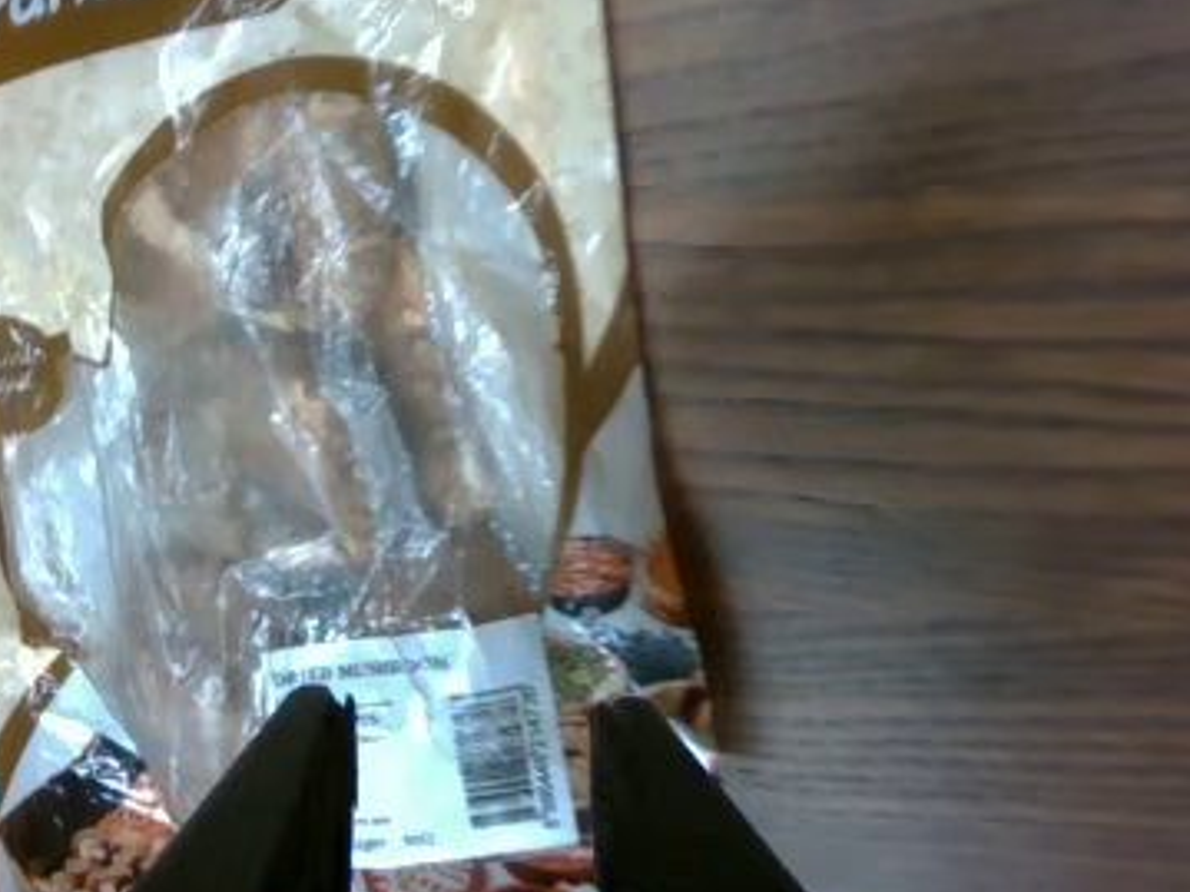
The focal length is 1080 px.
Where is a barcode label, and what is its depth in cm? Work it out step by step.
Pixel: (495, 717)
Edges: (489, 693), (509, 824)
Span in pixels = sqrt((509 - 489)^2 + (824 - 693)^2) = 133 px
Real span: about 2.3 cm
Depth = focal length * real span / span in pixels = 1080 * 2.3 / 133 = 18.7 cm
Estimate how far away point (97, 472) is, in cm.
19.2
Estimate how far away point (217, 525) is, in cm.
19.1
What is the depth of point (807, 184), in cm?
16.9
